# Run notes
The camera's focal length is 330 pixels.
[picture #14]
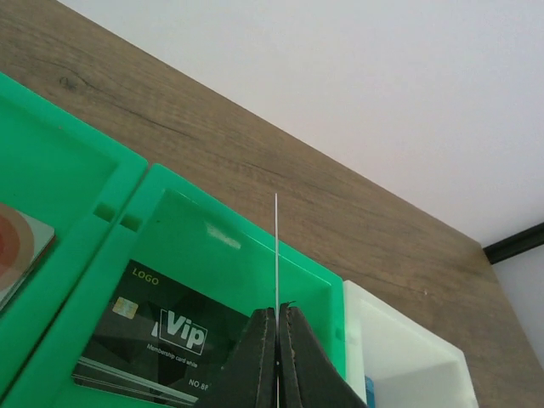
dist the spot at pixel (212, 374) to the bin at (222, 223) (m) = 0.086
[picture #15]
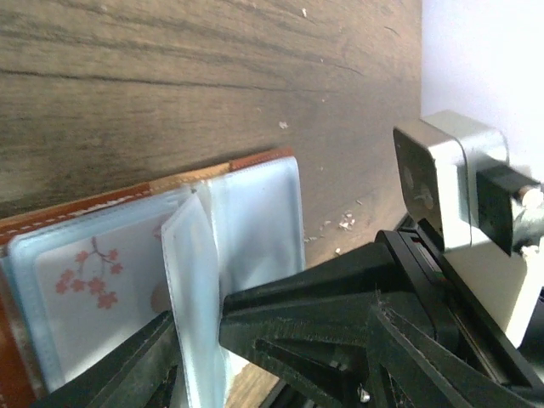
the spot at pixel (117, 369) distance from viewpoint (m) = 0.062
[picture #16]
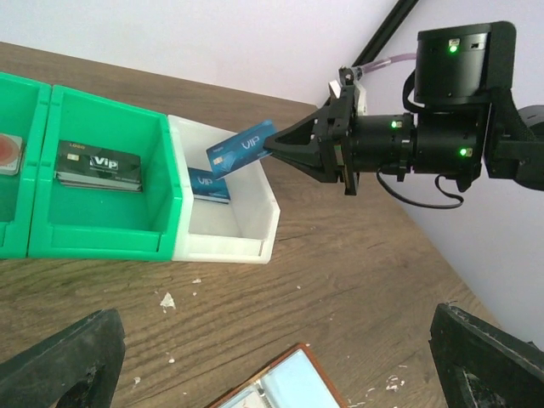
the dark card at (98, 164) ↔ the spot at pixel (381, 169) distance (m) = 0.317
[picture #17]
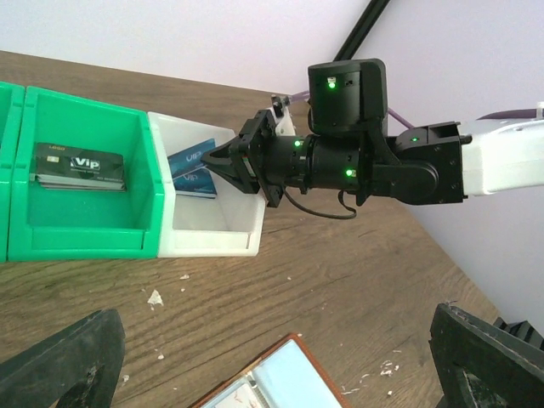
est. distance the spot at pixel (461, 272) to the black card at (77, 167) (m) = 0.711
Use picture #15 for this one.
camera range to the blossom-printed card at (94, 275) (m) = 0.094
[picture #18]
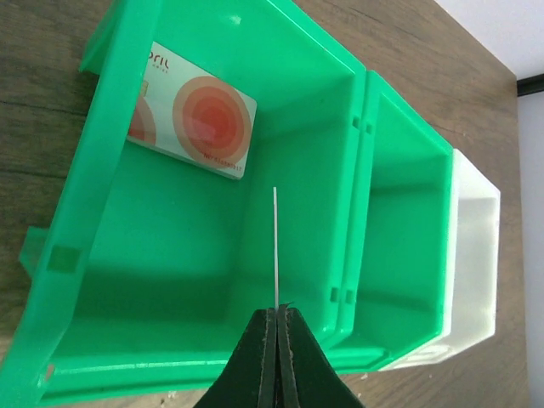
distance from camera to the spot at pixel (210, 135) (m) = 0.196
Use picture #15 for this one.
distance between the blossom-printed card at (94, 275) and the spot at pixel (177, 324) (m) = 0.028
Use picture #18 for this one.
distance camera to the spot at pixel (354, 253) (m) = 0.164
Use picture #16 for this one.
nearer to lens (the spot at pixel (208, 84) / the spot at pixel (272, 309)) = spot at pixel (272, 309)
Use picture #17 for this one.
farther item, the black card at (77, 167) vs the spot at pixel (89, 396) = black card at (77, 167)
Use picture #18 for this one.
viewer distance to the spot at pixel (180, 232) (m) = 0.189
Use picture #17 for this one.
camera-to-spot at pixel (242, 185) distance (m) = 0.388
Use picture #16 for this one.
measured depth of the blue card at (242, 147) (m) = 0.378
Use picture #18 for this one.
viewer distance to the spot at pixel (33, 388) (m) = 0.107
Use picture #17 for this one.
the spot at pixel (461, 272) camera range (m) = 0.687
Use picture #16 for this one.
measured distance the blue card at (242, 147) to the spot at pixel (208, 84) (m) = 0.393
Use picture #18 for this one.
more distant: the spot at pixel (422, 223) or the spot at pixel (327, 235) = spot at pixel (422, 223)
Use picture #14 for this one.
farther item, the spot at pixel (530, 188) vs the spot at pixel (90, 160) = spot at pixel (530, 188)
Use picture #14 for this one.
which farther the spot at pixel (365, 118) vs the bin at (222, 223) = spot at pixel (365, 118)
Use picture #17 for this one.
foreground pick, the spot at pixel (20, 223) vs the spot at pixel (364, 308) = spot at pixel (20, 223)
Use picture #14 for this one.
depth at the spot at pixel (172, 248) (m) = 0.174
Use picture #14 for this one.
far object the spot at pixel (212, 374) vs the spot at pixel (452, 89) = spot at pixel (452, 89)
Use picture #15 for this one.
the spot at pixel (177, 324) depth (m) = 0.088
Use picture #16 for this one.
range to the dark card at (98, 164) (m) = 0.388
